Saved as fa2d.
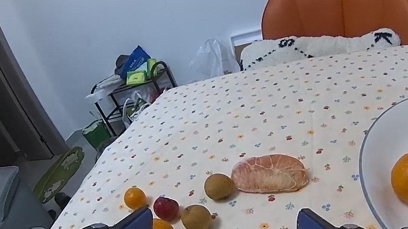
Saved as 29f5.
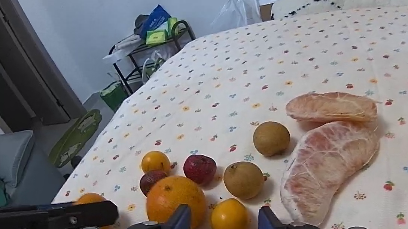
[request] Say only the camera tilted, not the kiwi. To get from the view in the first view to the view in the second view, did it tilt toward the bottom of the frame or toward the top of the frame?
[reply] Toward the bottom of the frame.
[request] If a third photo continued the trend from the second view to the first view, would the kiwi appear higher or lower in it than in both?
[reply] Lower.
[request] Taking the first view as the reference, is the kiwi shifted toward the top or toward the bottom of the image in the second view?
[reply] Toward the top.
